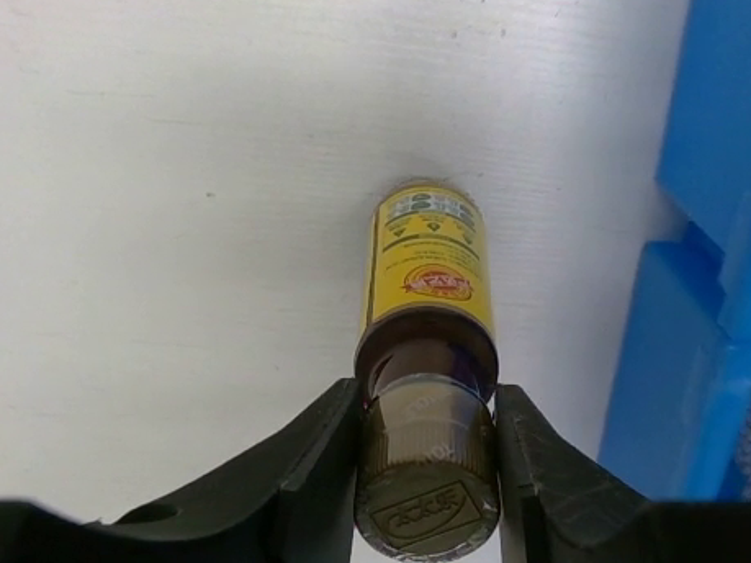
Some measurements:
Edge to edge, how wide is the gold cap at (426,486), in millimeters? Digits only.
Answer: 24
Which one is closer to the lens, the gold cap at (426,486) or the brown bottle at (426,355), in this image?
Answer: gold cap
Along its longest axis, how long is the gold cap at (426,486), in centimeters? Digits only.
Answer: 3.6
